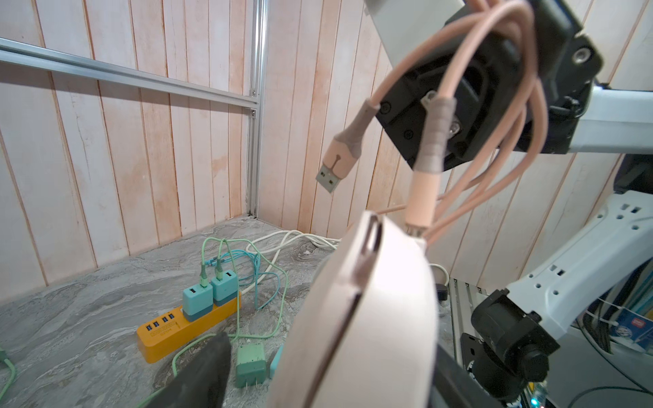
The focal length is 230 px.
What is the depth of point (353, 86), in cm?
64.8
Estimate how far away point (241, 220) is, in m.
0.777
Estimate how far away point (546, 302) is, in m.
0.295
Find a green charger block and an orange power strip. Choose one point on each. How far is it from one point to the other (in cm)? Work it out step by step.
Green charger block: pixel (250, 354), depth ≈ 33.2 cm
Orange power strip: pixel (168, 330), depth ≈ 34.3 cm
Gap across the image ≈ 12.9 cm
Depth gap = 34.3 − 33.2 = 1.1 cm
Straight-line distance = √(gap across the image² + depth gap²) = √(12.9² + 1.1²) = 12.9 cm
